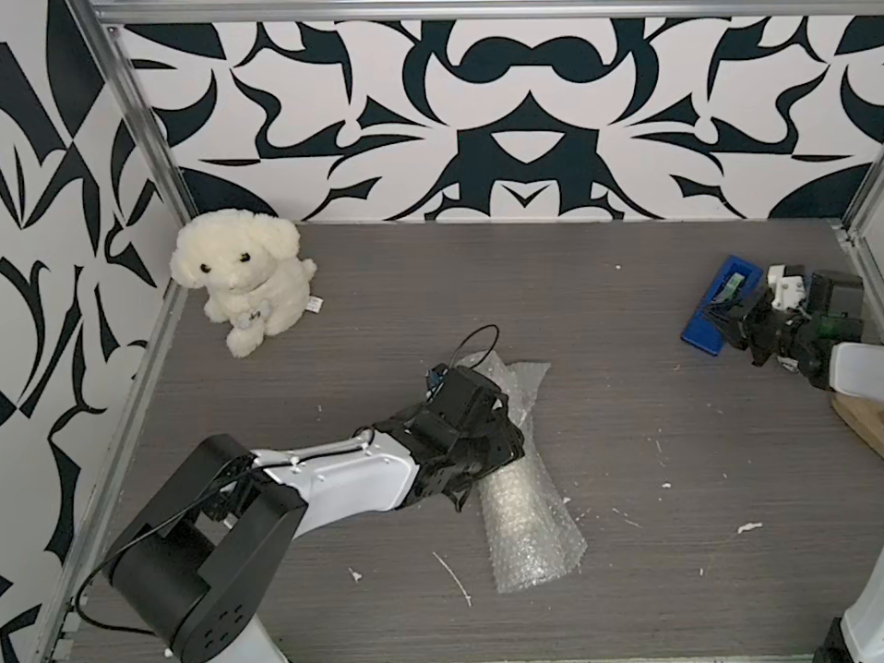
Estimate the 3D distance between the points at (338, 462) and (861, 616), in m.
0.509
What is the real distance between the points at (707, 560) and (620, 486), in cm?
13.7
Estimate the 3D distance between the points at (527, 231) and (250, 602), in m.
0.872
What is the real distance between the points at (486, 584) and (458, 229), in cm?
62.5
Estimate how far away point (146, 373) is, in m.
1.099
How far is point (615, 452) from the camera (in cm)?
95.3
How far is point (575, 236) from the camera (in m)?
1.251
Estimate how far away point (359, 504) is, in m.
0.591
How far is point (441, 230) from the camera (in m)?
1.258
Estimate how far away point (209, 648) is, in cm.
46.3
